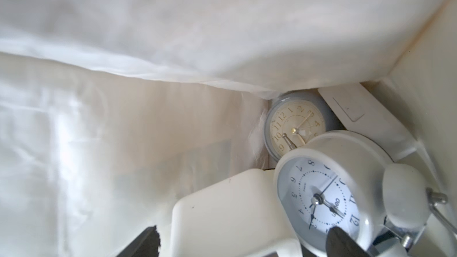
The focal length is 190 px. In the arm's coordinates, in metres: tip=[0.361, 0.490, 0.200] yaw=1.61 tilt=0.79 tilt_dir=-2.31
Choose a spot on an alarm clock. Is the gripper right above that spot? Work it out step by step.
Alarm clock: at (322, 195)
Going straight down, the gripper lands at: (298, 200)
Gap right in the picture ≈ 0.019 m
Gap up in the picture ≈ 0.007 m
Picture right, in the arm's axes = (cos(yaw), sin(yaw)) = (cos(1.61), sin(1.61)) = (-0.039, 0.999)
Picture up, in the arm's axes = (-sin(yaw), cos(yaw)) = (-0.999, -0.039)
Move = gap right × picture right + gap up × picture up = 0.019 × (-0.039, 0.999) + 0.007 × (-0.999, -0.039) = (-0.008, 0.019) m
New position = tip + move = (0.361, 0.490) + (-0.008, 0.019) = (0.353, 0.509) m
Distance to move = √((-0.008)² + 0.019²) = 0.021 m
Lined up (within 0.02 m)? 0.021 ≥ 0.02, so no
